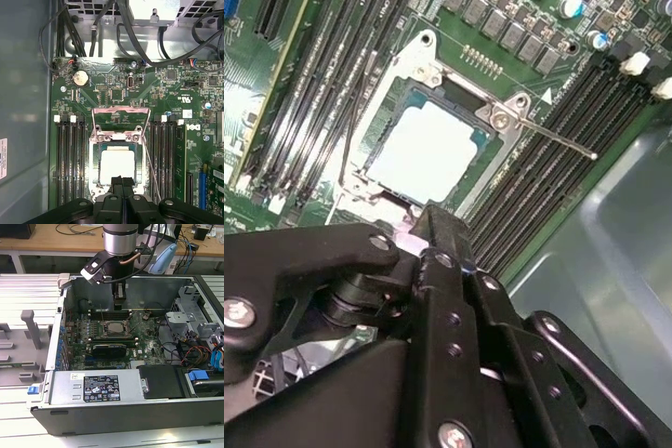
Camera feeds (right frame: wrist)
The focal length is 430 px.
Input: Measure the width of the cpu near x=427, y=148 from the image. I need it in meters. Return JSON.
Output: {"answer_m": 0.045}
